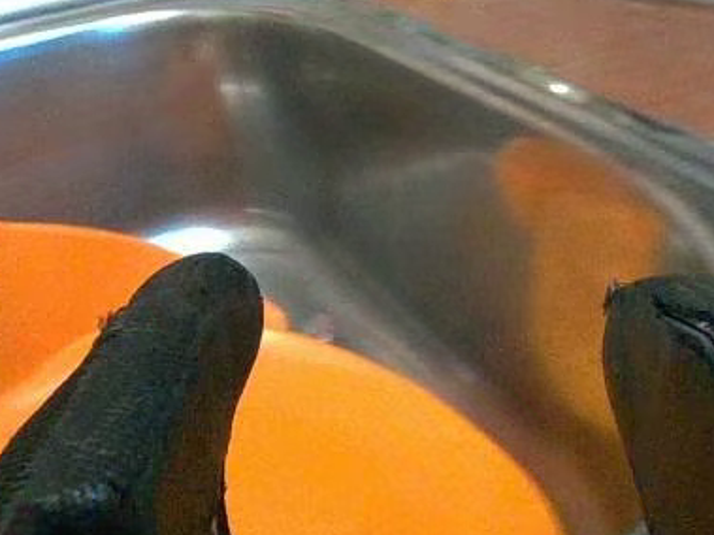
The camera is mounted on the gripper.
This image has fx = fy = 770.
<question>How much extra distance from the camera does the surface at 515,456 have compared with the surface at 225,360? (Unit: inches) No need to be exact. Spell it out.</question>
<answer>Nine inches</answer>
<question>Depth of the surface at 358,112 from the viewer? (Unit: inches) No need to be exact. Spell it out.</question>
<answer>Fourteen inches</answer>
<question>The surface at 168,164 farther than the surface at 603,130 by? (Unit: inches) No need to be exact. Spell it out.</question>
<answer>Seven inches</answer>
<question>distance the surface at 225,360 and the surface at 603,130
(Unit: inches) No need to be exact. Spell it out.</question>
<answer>Eight inches</answer>
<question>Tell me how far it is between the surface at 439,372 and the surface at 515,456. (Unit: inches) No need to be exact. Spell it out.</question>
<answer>Two inches</answer>
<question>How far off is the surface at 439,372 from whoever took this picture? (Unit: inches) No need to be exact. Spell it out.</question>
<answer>Fourteen inches</answer>
